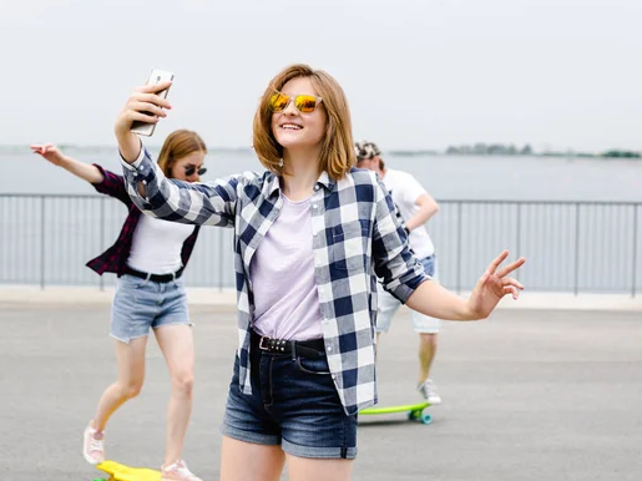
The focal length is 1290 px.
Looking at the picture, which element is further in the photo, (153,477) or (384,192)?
(153,477)

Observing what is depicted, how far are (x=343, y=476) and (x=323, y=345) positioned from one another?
402 mm

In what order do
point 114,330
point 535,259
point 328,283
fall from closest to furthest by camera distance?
point 328,283 < point 114,330 < point 535,259

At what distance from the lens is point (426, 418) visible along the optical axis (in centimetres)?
898

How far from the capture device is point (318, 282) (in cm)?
393

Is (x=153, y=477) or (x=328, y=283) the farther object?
(x=153, y=477)

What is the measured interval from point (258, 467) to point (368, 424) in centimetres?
508

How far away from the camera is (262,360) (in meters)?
3.96

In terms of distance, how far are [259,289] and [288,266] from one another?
0.13 metres

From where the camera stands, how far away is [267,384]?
3.93m

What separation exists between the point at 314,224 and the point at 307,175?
20cm

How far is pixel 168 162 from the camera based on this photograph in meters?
6.65

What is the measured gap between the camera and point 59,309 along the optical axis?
1522 centimetres

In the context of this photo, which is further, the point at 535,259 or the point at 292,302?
the point at 535,259

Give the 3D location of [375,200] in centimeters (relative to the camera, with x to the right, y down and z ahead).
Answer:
(17, -13, 403)

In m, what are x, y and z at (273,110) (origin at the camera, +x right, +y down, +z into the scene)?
(-0.15, -0.41, 4.04)

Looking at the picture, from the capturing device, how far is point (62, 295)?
1630cm

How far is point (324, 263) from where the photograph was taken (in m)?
3.92

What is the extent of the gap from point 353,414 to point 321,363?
0.19 metres

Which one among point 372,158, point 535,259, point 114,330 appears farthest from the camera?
point 535,259

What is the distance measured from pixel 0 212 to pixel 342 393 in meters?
15.0

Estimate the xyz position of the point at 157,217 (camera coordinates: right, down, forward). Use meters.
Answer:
(-0.51, -0.07, 4.06)

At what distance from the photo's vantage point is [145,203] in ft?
13.0
